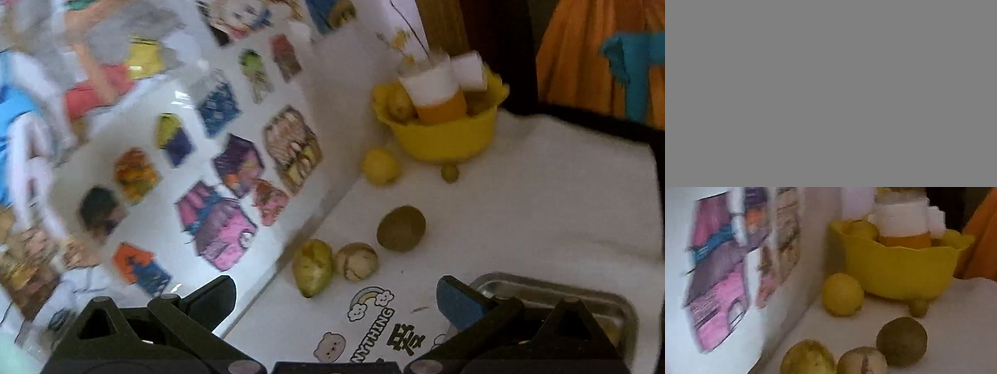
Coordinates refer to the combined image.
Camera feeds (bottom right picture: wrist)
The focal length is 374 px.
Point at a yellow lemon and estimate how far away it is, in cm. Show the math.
Location: (841, 294)
Edge pixels: (843, 272), (843, 317)
Apparent size = 317 − 272 = 45 px
True size ≈ 6.0 cm
Distance = focal length × true size ÷ apparent size = 374 × 6.0 ÷ 45 = 49.9 cm
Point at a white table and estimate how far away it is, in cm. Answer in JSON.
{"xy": [996, 327], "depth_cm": 49.8}
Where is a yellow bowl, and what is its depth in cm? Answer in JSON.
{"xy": [903, 268], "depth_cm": 49.6}
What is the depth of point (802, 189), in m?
0.413
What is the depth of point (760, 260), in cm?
31.5
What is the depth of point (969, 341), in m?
0.457
